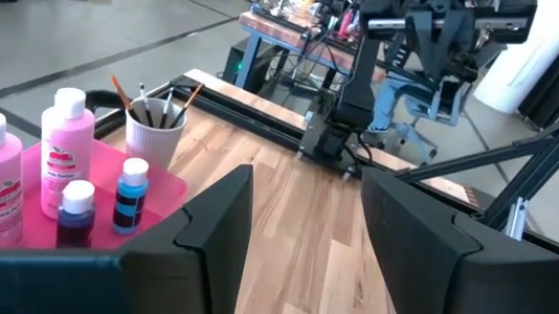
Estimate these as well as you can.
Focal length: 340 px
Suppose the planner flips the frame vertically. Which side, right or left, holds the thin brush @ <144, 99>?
Left
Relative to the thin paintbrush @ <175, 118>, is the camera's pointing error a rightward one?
Yes
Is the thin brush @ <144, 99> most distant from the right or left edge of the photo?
Right
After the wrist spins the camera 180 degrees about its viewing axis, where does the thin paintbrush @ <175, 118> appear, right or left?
Right
